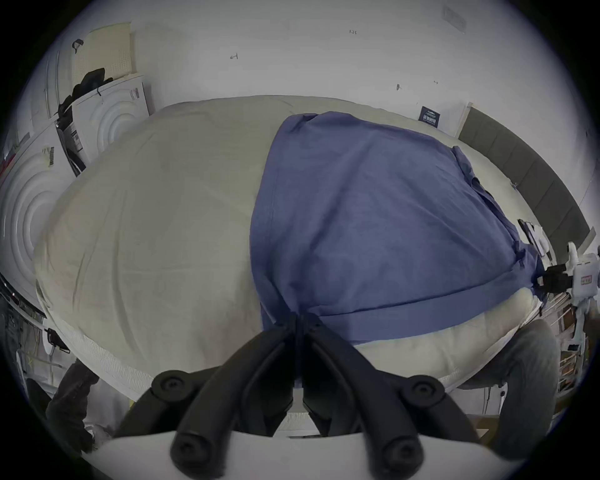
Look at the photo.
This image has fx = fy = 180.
Which is at less depth: point column 320, row 93 or point column 175, row 132?
point column 175, row 132
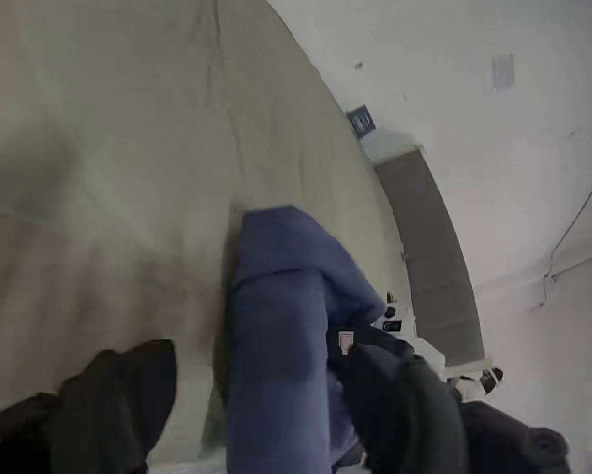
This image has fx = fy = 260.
Which is at less depth: point column 402, row 72 or point column 244, row 213?
point column 244, row 213
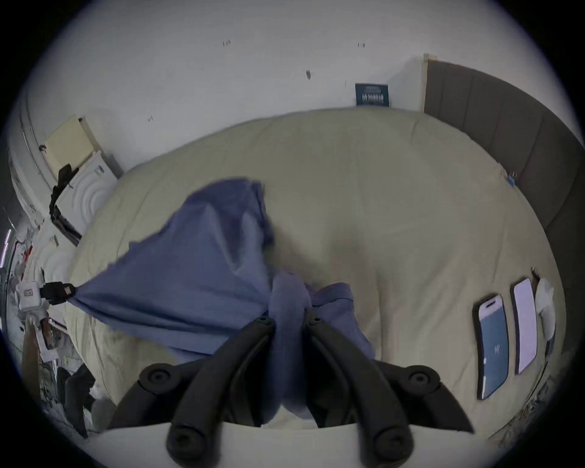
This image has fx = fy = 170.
Which is at less depth: point column 195, row 175 or point column 317, row 171?
point column 317, row 171
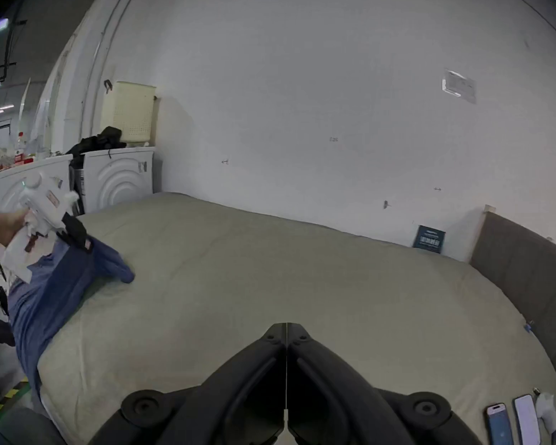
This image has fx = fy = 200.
Which is at less depth: point column 414, row 251 or point column 264, row 143?
point column 414, row 251
